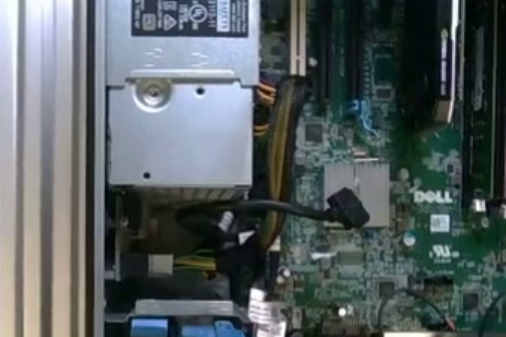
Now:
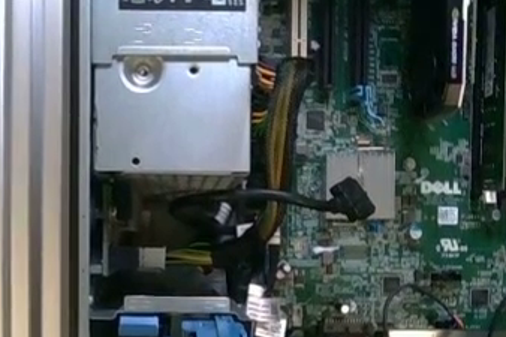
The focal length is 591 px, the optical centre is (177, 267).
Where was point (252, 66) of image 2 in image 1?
[254, 87]
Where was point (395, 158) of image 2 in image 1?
[390, 168]
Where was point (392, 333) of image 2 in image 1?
[388, 335]
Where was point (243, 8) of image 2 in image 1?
[245, 34]
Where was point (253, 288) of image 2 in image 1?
[255, 292]
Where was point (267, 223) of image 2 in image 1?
[267, 232]
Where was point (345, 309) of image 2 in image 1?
[342, 312]
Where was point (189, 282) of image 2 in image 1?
[195, 286]
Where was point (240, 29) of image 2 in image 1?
[243, 53]
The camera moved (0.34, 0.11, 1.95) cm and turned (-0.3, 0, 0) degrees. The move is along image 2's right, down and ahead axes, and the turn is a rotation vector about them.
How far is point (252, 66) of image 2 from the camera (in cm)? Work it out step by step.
In image 1: (254, 87)
Lens distortion: small
Without the rotation = (254, 87) rotated by (0.3, 0, 0) degrees = (254, 84)
Parallax in y = 84 - 66 = 18 px
Pixels from centre = 84 - 267 = -183 px
Depth = (focal length * move down - pixels from centre * move ahead) / parallax = (591 * 0.11 - (-183) * 1.95) / 18 = (65.01 - (-356.85)) / 18 = 421.86 / 18 = 23.4 cm
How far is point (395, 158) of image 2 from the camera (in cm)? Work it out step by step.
In image 1: (390, 168)
Lens distortion: small
Without the rotation = (390, 168) rotated by (0.3, 0, 0) degrees = (390, 165)
Parallax in y = 165 - 158 = 7 px, too small to triangulate
Depth by eye: about 38.3 cm
